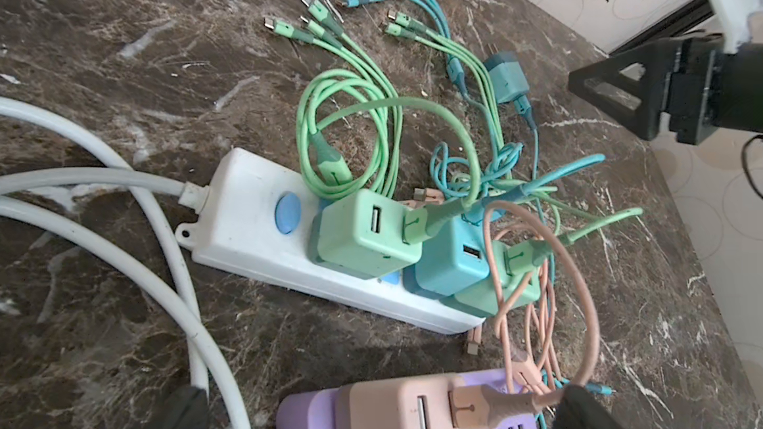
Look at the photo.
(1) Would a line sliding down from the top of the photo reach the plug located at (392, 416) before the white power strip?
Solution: no
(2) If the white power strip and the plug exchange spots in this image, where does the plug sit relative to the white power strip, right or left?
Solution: left
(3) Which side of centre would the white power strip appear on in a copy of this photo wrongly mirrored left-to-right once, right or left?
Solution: right
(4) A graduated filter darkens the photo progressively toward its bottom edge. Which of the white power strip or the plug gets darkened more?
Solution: the plug
